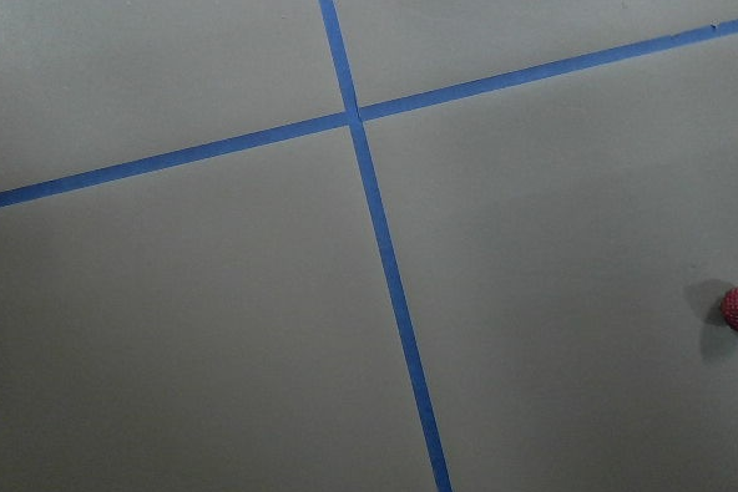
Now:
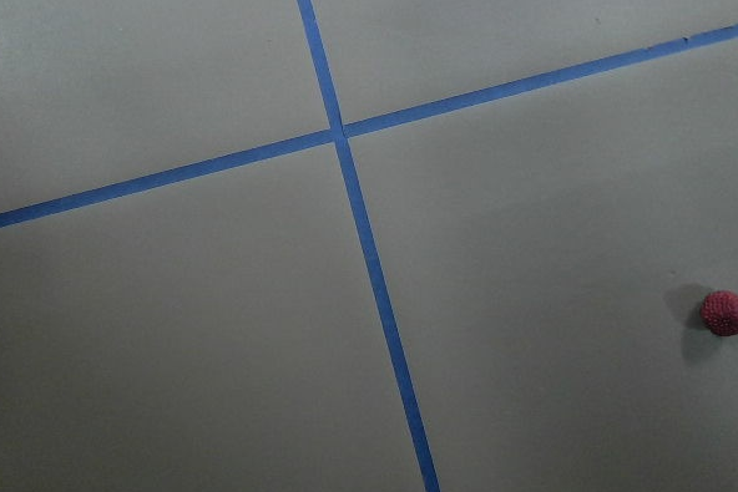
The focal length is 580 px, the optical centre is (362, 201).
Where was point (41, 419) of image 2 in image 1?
[41, 406]
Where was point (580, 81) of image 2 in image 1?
[604, 68]
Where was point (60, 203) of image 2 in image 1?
[62, 183]
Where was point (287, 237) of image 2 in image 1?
[298, 223]
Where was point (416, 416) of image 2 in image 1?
[428, 409]
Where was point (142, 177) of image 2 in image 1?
[149, 158]
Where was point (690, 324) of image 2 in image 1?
[709, 320]
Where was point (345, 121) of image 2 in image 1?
[361, 103]
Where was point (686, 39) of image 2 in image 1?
[714, 27]
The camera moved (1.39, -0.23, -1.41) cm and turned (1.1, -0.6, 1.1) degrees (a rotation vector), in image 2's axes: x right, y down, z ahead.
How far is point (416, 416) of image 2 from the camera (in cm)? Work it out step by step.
In image 1: (428, 409)
Lens distortion: small
Corrected for the turn = (428, 409) rotated by (-1.1, 0.6, -1.1) degrees = (439, 421)
Shift in x = 439 − 416 = 23 px
Pixels from centre = 439 − 362 = 77 px
Depth = (focal length × move right − pixels from centre × move ahead) ÷ shift = (580 × 1.39 − 77 × (-1.41)) ÷ 23 = (806.2 − (-108.57)) ÷ 23 = 914.77 ÷ 23 = 39.8 cm
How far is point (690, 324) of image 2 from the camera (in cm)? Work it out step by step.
In image 1: (709, 320)
Lens distortion: small
Corrected for the turn = (709, 320) rotated by (-1.1, 0.6, -1.1) degrees = (721, 326)
Shift in x = 721 − 690 = 31 px
Pixels from centre = 721 − 362 = 359 px
Depth = (focal length × move right − pixels from centre × move ahead) ÷ shift = (580 × 1.39 − 359 × (-1.41)) ÷ 31 = (806.2 − (-506.19)) ÷ 31 = 1312.39 ÷ 31 = 42.3 cm
